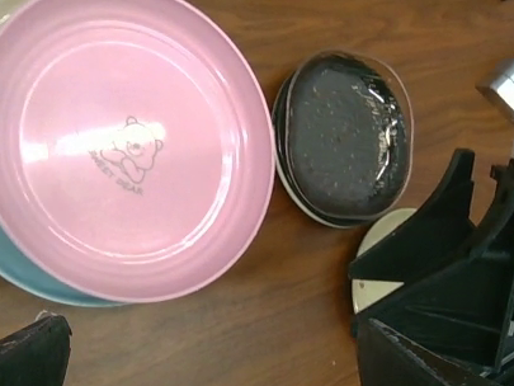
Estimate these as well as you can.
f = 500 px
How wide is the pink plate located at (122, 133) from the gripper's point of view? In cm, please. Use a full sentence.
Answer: The physical width of the pink plate located at (122, 133) comes out to 19.5 centimetres.
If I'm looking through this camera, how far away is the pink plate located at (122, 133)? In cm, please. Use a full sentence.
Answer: From where the picture was taken, the pink plate located at (122, 133) is about 32.2 centimetres away.
